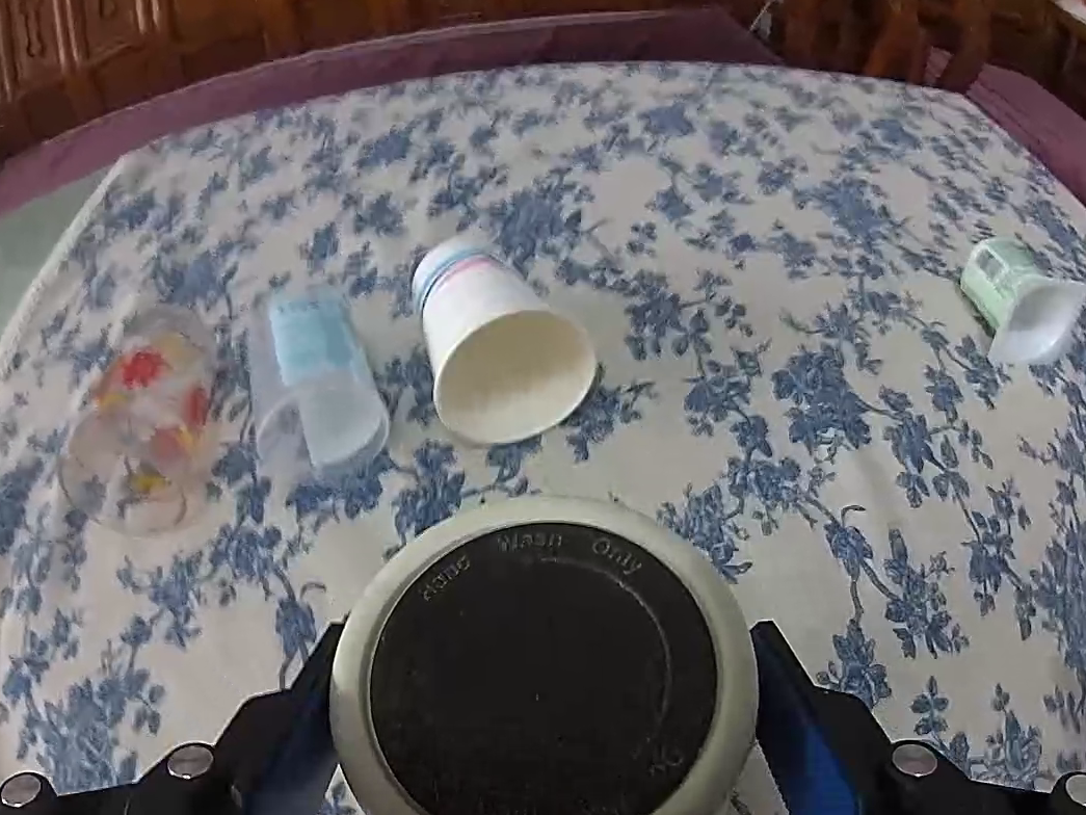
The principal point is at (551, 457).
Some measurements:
Write the position of the blue label relative to the camera as x, y, z, in centimeters, using the axes x right, y down, z forward. -> (-10.5, -5.8, 25.8)
